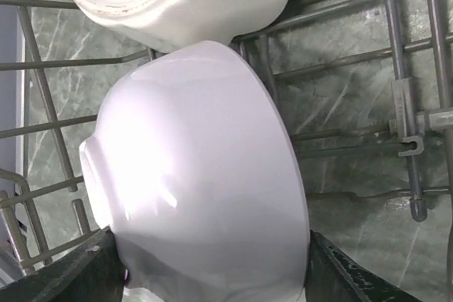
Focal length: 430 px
(1) To move the dish rack at (415, 124) toward the frame edge it is already nearest, should the wrist yaw right or left?
Solution: left
(2) Is a right pan the correct fix for the dish rack at (415, 124) being off-centre?
Solution: yes
